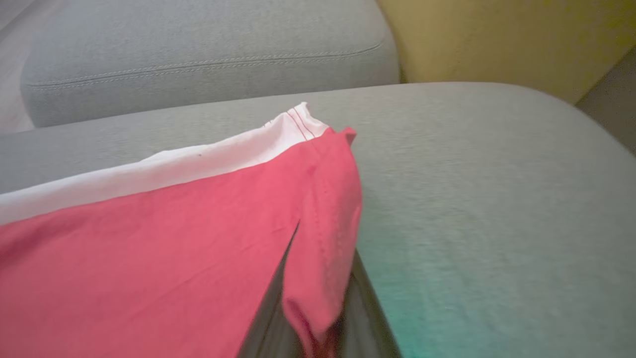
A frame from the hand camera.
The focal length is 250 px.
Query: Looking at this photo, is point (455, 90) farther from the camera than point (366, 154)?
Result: Yes.
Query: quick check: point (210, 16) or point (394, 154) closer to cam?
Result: point (394, 154)
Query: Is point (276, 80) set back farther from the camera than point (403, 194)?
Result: Yes.
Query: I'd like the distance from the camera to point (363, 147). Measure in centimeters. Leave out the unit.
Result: 17.6
